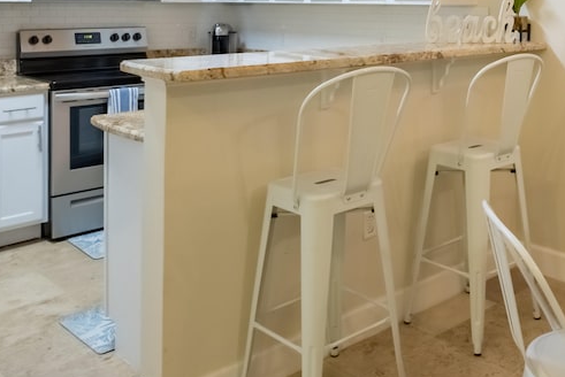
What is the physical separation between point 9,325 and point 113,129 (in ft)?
3.48

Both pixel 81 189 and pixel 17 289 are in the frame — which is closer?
pixel 17 289

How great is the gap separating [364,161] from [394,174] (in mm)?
734

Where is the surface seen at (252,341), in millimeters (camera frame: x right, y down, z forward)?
(-99, 509, 2300)

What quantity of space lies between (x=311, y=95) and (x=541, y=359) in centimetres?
93

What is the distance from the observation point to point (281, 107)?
2.30 meters

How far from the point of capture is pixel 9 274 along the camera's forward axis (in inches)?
136

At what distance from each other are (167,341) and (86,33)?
2799 millimetres

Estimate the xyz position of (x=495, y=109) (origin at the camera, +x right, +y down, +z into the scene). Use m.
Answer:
(1.04, -0.38, 3.39)

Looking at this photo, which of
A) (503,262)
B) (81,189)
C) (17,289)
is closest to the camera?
(503,262)

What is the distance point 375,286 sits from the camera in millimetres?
2874

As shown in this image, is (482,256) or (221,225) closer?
(221,225)

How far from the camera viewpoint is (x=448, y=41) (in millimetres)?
3191

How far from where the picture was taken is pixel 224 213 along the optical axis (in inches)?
86.9

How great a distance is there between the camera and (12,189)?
373 cm

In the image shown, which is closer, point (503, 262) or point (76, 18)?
point (503, 262)

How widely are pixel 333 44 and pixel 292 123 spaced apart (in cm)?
225

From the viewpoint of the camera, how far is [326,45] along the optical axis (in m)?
4.52

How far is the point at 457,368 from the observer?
2579 millimetres

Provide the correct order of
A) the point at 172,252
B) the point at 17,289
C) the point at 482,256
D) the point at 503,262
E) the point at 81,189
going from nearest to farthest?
the point at 503,262 < the point at 172,252 < the point at 482,256 < the point at 17,289 < the point at 81,189

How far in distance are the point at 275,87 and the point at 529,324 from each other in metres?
1.56

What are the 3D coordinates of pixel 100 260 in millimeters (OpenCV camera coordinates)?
(-953, 377, 3645)

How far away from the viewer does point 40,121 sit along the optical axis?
3767mm
